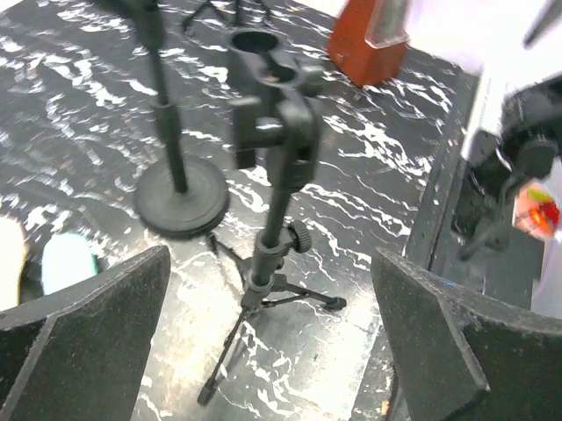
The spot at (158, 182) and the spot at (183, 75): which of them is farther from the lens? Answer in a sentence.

Of the two, the spot at (158, 182) and the spot at (183, 75), the farther is the spot at (183, 75).

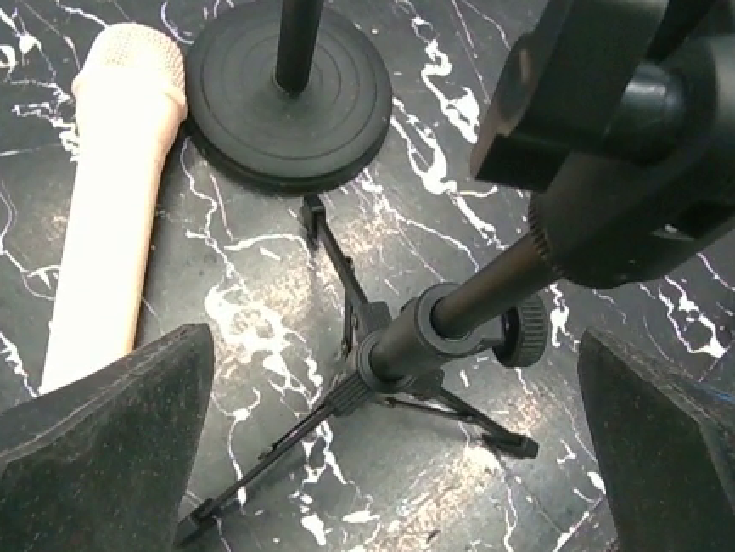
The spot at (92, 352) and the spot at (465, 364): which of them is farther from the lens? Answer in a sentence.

Of the two, the spot at (92, 352) and the spot at (465, 364), the farther is the spot at (465, 364).

